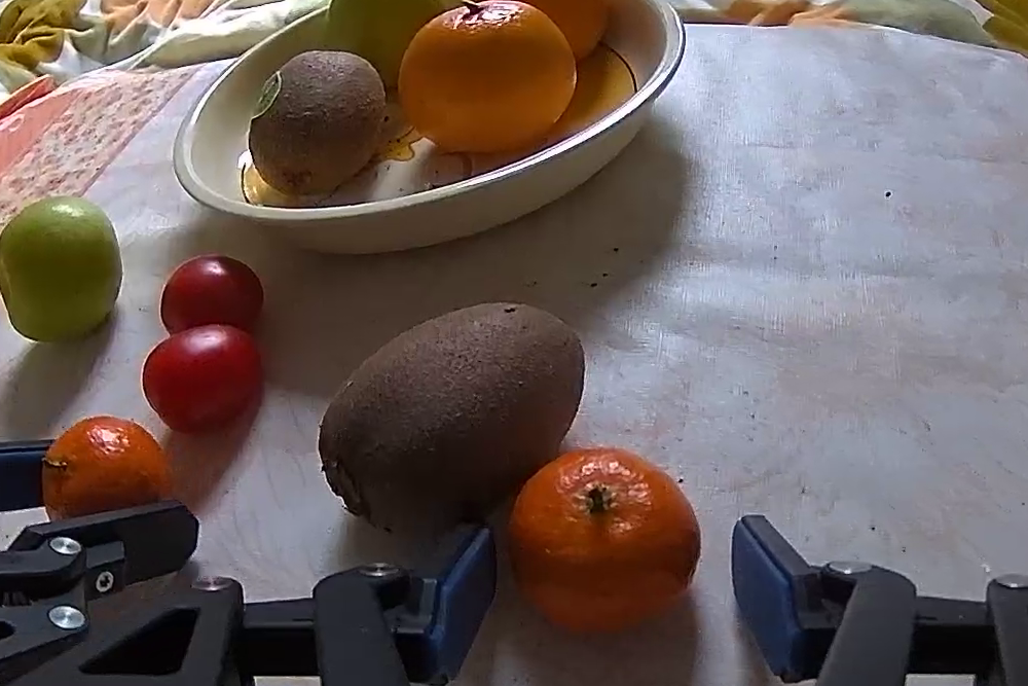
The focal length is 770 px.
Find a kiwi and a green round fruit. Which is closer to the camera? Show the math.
Kiwi: at (469, 400), depth ≈ 16.0 cm
Green round fruit: at (58, 251), depth ≈ 21.4 cm
Compare the depths: 16.0 < 21.4
Closer: kiwi
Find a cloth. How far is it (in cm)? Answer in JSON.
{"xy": [959, 312], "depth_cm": 20.7}
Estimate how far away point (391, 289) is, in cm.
23.5
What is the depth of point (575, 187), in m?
0.247
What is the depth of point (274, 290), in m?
0.242
